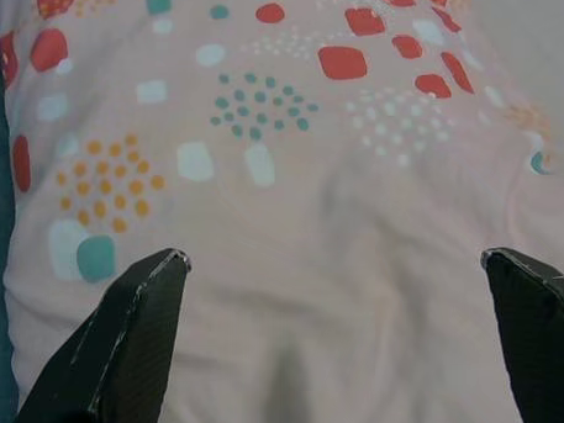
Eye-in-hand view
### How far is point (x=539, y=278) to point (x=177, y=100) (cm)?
24.7 cm

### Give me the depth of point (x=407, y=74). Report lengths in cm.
32.2 cm

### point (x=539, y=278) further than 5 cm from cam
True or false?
true

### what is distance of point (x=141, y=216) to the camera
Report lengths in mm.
270 mm

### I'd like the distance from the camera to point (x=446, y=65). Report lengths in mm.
335 mm

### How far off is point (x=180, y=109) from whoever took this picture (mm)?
296 mm

